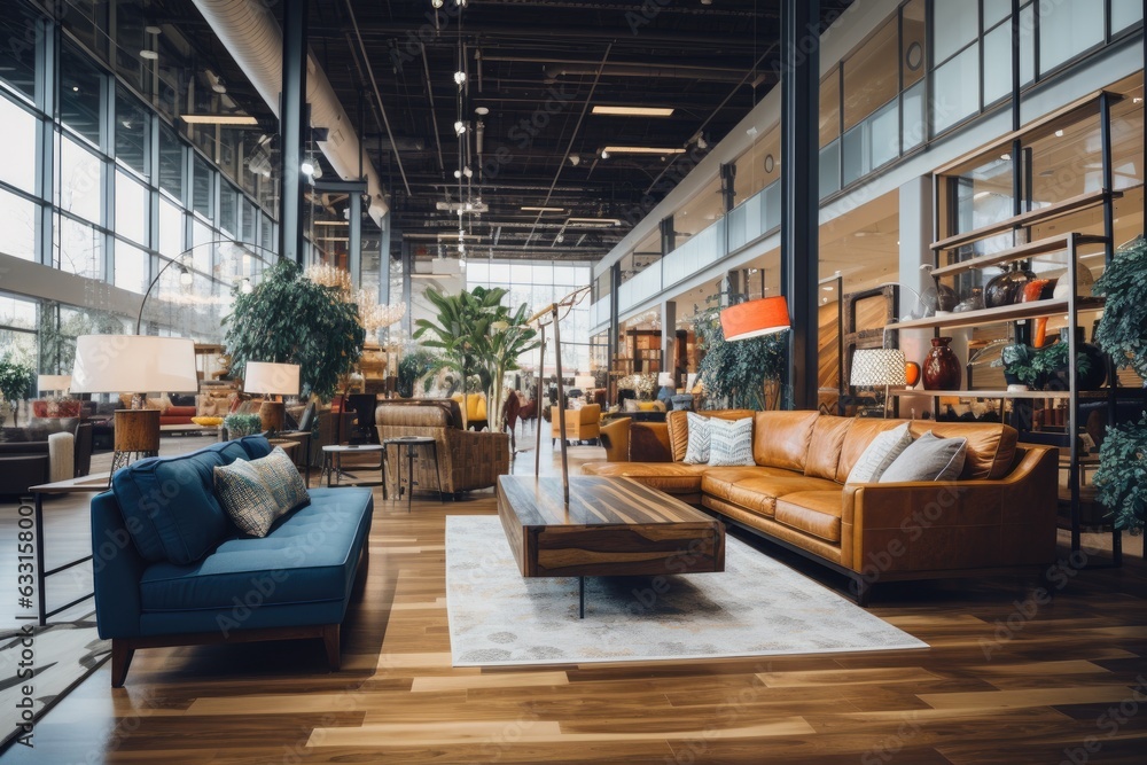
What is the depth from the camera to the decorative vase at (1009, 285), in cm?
458.2
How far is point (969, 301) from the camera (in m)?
4.734
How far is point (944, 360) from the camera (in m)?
4.969
